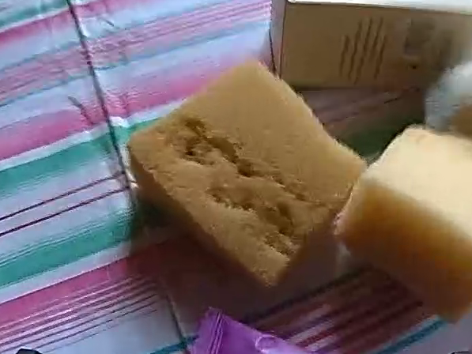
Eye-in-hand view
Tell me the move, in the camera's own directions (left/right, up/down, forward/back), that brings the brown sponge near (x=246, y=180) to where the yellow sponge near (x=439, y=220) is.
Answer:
Right by 53 millimeters / down by 13 millimeters / back by 30 millimeters.
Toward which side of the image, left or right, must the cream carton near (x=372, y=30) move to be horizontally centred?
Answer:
Left.
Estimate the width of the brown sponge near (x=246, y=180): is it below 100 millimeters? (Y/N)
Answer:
Y.
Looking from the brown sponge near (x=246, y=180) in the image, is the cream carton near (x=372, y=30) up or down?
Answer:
Up.
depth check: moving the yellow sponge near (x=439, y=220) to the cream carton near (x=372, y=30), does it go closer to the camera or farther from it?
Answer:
Farther.
